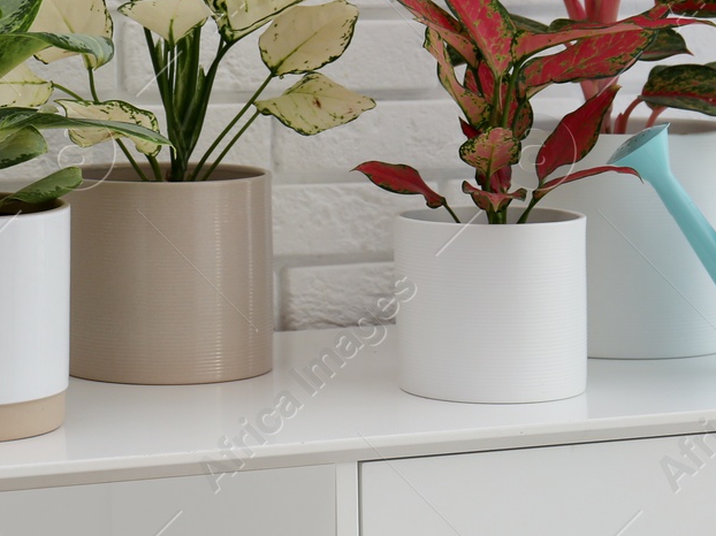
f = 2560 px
<question>What would you say the width of the beige ceramic pot at 172,278 is?</question>
<answer>0.12 metres.</answer>
<question>Between the beige ceramic pot at 172,278 and the houseplant at 192,21, what's the distance?</question>
<answer>0.16 metres.</answer>
